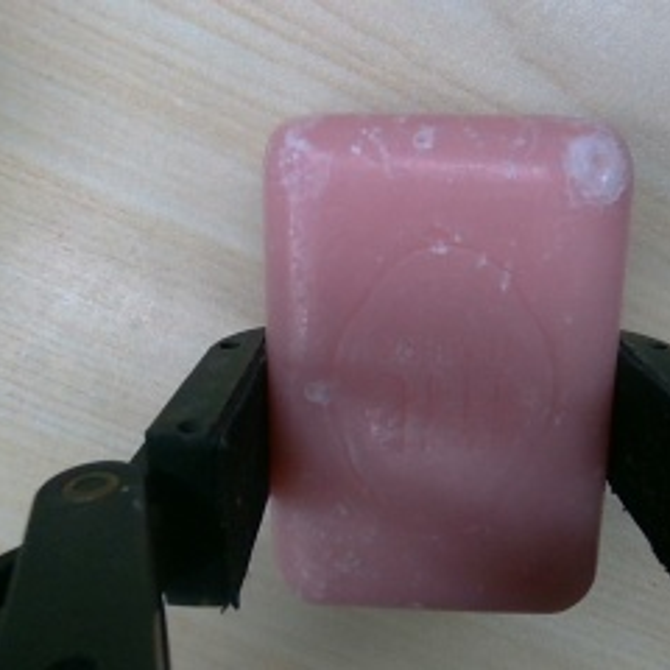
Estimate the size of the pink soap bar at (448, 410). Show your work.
Actual size: about 6.9 cm
Opposite edges: (448, 118), (448, 607)
Size in pixels = 607 - 118 = 489 px
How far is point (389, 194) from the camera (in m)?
0.077
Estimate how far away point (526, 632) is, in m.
0.135
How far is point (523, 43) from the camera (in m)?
0.108
